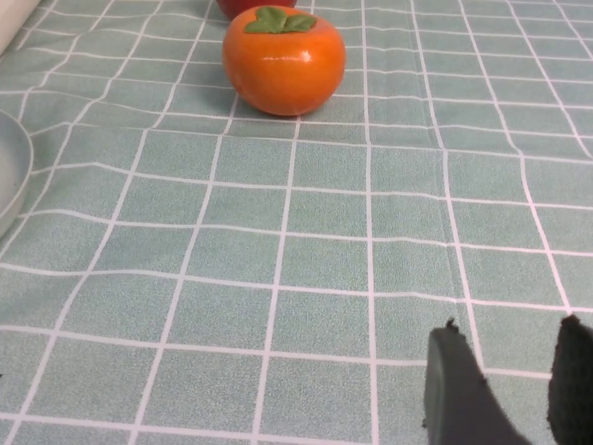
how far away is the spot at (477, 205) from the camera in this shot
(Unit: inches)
13.1 in
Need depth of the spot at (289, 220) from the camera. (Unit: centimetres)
32.0 cm
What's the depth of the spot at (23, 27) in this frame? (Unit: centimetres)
49.8 cm
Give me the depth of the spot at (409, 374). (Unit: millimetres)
248 mm
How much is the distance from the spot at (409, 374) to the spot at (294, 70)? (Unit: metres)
0.209 m
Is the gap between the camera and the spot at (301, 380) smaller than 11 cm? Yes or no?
No
